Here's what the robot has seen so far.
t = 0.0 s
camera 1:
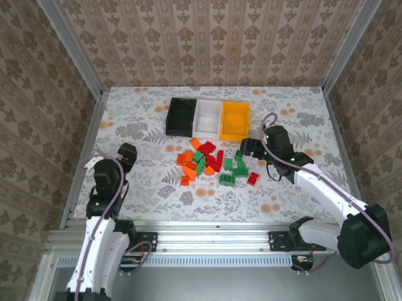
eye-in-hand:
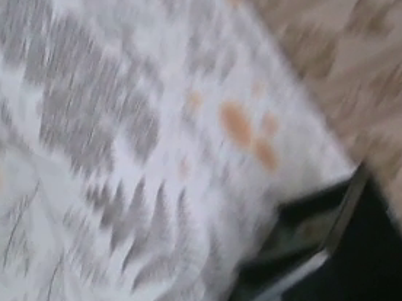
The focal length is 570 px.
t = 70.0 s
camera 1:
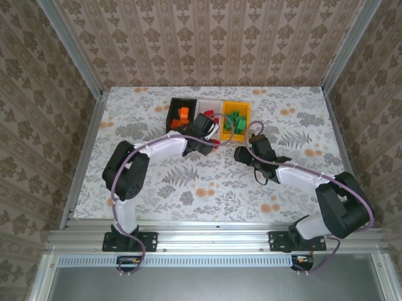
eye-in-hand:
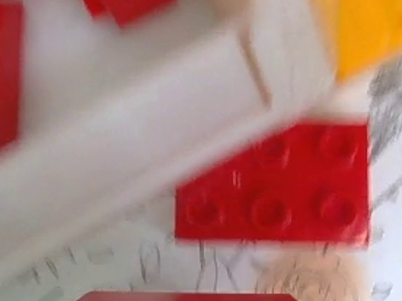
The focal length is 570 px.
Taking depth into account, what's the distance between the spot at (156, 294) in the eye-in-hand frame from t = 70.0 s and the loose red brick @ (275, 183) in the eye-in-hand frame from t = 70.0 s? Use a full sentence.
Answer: From the spot at (156, 294) in the eye-in-hand frame from t = 70.0 s to the loose red brick @ (275, 183) in the eye-in-hand frame from t = 70.0 s it is 52 mm.
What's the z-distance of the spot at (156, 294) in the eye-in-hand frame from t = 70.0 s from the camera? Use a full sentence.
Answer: The spot at (156, 294) in the eye-in-hand frame from t = 70.0 s has a depth from the camera of 98 mm.
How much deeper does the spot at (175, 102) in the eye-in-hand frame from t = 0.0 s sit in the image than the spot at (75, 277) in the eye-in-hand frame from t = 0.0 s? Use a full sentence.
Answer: From the viewpoint, the spot at (175, 102) in the eye-in-hand frame from t = 0.0 s is farther than the spot at (75, 277) in the eye-in-hand frame from t = 0.0 s by approximately 133 mm.
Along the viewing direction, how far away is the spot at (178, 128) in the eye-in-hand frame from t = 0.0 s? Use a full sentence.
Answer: Looking through the camera, the spot at (178, 128) in the eye-in-hand frame from t = 0.0 s is about 420 mm away.
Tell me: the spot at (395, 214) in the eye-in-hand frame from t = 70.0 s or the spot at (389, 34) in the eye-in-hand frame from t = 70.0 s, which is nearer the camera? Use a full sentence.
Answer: Between the spot at (395, 214) in the eye-in-hand frame from t = 70.0 s and the spot at (389, 34) in the eye-in-hand frame from t = 70.0 s, the lens is nearest to the spot at (389, 34) in the eye-in-hand frame from t = 70.0 s.
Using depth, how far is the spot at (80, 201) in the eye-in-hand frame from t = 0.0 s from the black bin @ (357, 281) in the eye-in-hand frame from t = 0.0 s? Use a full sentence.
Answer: The real-world distance between the spot at (80, 201) in the eye-in-hand frame from t = 0.0 s and the black bin @ (357, 281) in the eye-in-hand frame from t = 0.0 s is approximately 283 mm.
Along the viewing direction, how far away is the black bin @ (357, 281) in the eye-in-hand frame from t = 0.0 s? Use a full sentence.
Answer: From where the picture was taken, the black bin @ (357, 281) in the eye-in-hand frame from t = 0.0 s is about 496 mm away.
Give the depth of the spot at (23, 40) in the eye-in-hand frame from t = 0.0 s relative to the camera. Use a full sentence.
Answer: Measured from the camera, the spot at (23, 40) in the eye-in-hand frame from t = 0.0 s is 339 mm away.
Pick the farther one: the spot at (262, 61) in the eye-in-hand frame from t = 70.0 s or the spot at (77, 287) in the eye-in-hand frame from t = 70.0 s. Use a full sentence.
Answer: Ranking the spot at (262, 61) in the eye-in-hand frame from t = 70.0 s and the spot at (77, 287) in the eye-in-hand frame from t = 70.0 s by depth, the farther comes out as the spot at (77, 287) in the eye-in-hand frame from t = 70.0 s.
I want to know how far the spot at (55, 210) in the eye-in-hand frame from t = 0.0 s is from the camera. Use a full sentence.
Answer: The spot at (55, 210) in the eye-in-hand frame from t = 0.0 s lies at roughly 306 mm from the camera.
